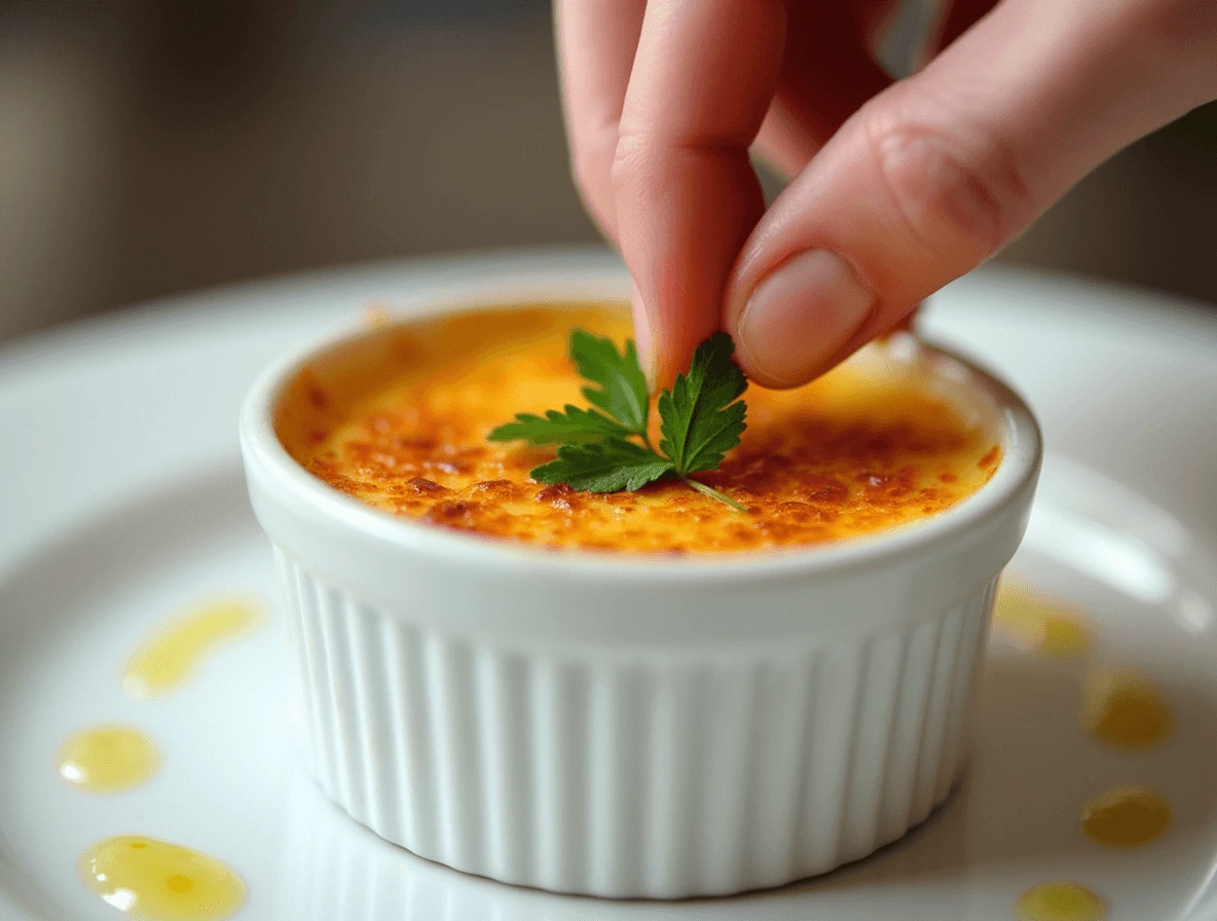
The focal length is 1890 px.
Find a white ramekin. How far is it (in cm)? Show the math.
Pixel: (636, 676)
Endpoints: (296, 658), (971, 689)
Size in the image = √((971 − 296)² + (689 − 658)²) = 676 px
Physical size ≈ 7.2 cm
Depth = focal length × physical size / size in the image = 1890 × 7.2 / 676 = 20.1 cm
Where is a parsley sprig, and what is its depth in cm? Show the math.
Pixel: (626, 419)
Endpoints: (491, 439), (745, 405)
Size in the image = √((745 − 491)² + (439 − 405)²) = 256 px
Physical size ≈ 3.0 cm
Depth = focal length × physical size / size in the image = 1890 × 3.0 / 256 = 22.1 cm
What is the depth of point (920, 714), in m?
0.208
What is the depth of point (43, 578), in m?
0.260
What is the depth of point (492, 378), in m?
0.251
